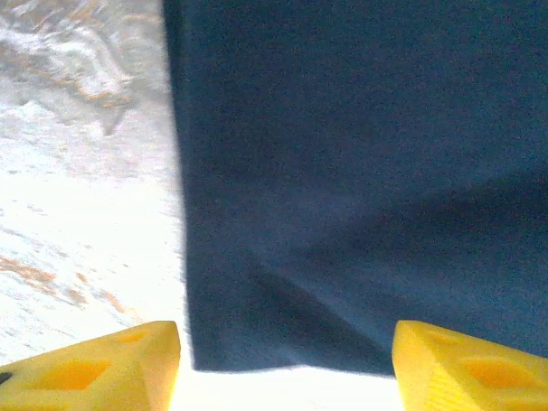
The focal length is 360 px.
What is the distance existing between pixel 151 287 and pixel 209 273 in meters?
0.03

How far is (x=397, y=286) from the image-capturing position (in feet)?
0.50

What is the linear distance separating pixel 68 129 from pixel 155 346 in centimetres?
9.6

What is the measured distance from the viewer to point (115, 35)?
0.413ft

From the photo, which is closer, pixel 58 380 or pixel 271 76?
pixel 58 380

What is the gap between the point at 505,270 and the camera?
153 millimetres

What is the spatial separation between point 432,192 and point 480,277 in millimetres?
47

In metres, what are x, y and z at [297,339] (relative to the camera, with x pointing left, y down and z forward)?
(-0.010, 0.060, 0.159)

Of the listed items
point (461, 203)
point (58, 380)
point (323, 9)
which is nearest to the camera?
point (58, 380)

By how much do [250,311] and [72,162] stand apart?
0.09m

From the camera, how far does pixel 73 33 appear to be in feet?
0.41

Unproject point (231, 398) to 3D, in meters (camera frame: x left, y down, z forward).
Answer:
(0.020, 0.094, 0.170)

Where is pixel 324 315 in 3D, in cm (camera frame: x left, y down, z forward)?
(-2.2, 4.9, 15.7)

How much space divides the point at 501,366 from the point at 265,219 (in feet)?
0.30

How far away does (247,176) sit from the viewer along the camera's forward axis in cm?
13.6

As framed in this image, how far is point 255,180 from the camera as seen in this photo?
0.14 m

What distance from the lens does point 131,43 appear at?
0.13 metres

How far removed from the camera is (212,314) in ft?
0.50

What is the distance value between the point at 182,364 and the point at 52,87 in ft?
0.42

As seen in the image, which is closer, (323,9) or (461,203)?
(323,9)

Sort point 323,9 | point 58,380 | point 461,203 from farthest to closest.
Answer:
1. point 461,203
2. point 323,9
3. point 58,380

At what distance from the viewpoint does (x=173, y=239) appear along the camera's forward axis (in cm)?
14.8

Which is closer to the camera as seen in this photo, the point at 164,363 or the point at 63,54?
the point at 164,363
